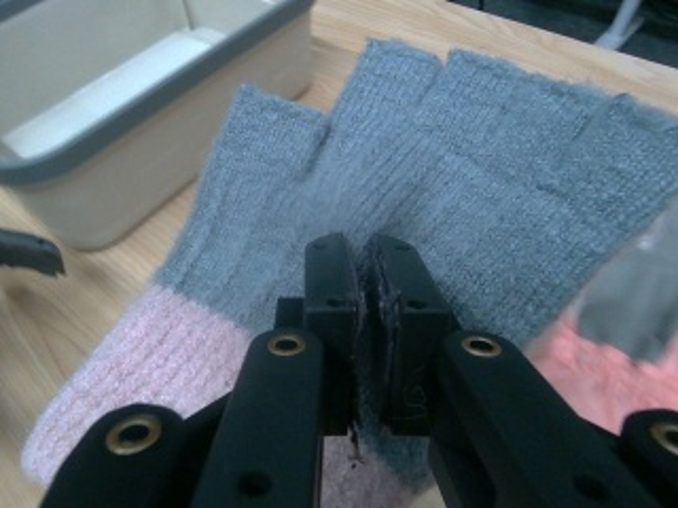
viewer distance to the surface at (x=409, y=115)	14 cm
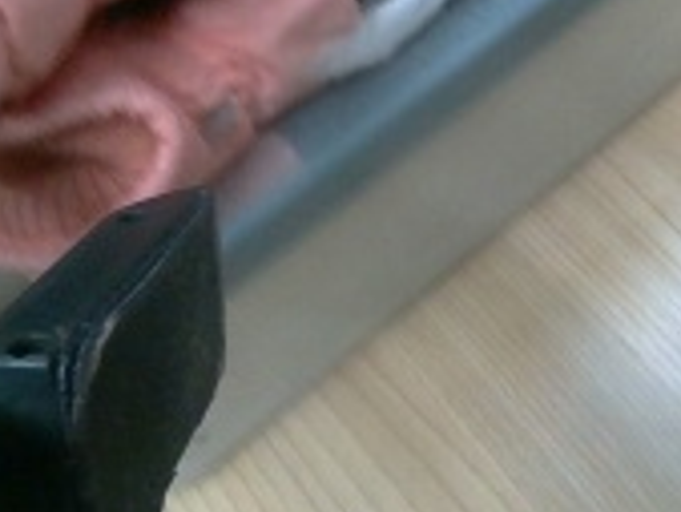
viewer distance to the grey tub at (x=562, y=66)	21 cm
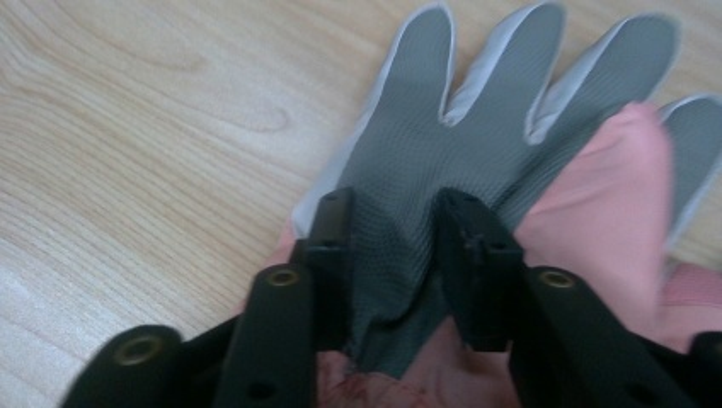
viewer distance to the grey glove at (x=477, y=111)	12 cm
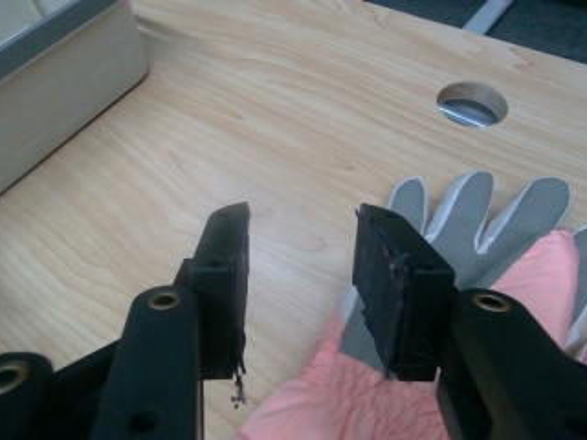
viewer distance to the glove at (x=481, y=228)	22 cm
